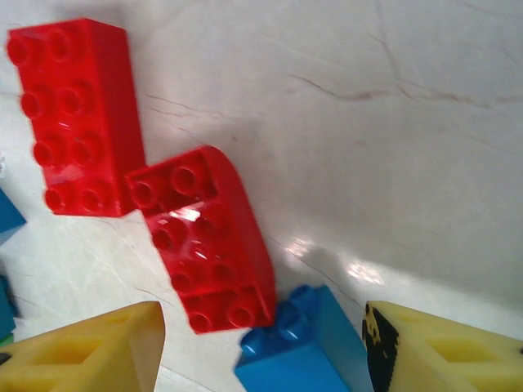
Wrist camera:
(1) Rotating the picture 90 degrees counterclockwise, which would sit farther right, the red lego seen at 78,100 or the blue brick seen at 311,351?
(a) the blue brick (b) the red lego
Solution: a
(2) Which appears later when sweeping across the photo from left to right, the red lego seen at 78,100 or the blue brick seen at 311,351?
(a) the red lego (b) the blue brick
Solution: b
(3) If this shot were displayed unmirrored, unlike a selfie preview, is the red lego seen at 78,100 on the left or right of the blue brick seen at 311,351?
(a) left (b) right
Solution: a
